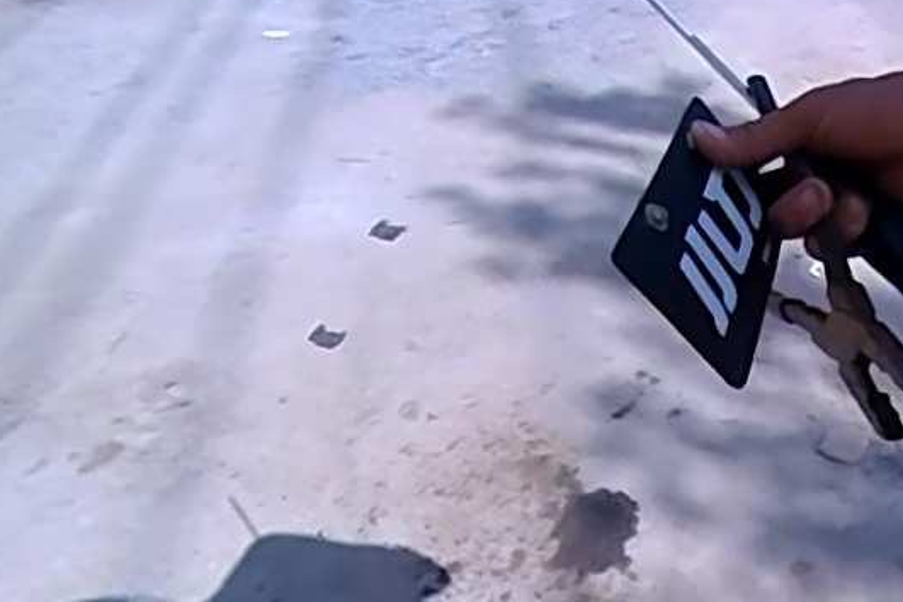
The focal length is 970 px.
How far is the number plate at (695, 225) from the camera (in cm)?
45.0
